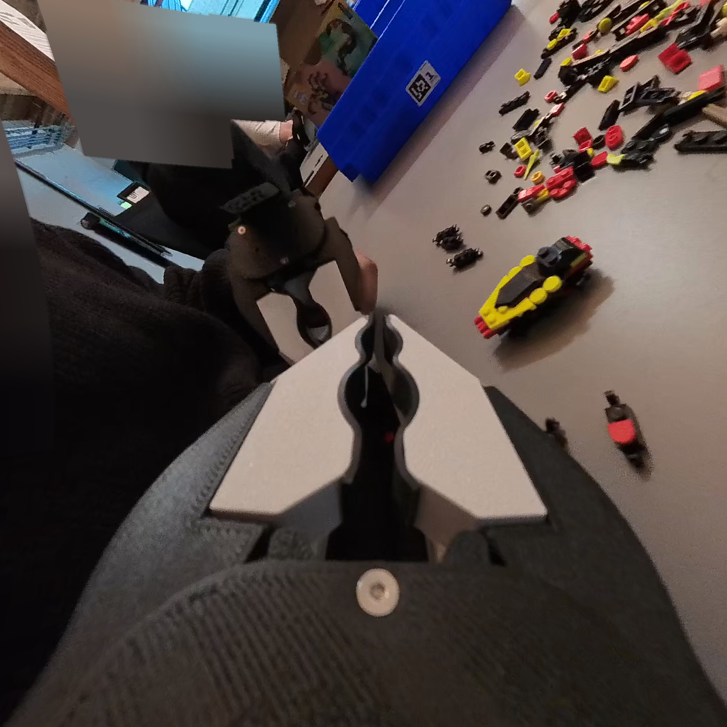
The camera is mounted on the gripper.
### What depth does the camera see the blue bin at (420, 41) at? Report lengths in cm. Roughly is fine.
~41 cm

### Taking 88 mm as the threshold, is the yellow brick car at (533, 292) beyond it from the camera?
yes

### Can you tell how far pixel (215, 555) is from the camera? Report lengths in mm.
~61 mm

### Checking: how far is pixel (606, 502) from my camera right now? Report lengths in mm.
~65 mm

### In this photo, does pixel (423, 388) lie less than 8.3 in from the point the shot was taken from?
yes

